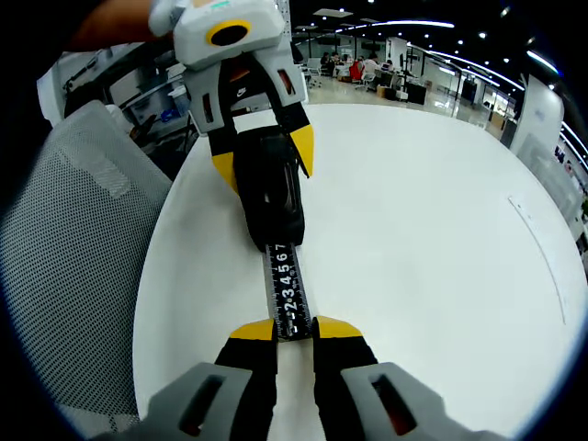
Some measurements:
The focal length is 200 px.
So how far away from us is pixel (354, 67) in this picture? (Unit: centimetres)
340.3 centimetres

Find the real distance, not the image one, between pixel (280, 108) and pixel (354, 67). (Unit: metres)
5.202 metres

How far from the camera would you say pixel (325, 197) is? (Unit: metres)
0.204 metres

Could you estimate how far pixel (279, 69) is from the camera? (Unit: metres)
0.118 metres

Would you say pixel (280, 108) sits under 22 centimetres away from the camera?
Yes

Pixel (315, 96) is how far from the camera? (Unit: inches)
120.9 inches

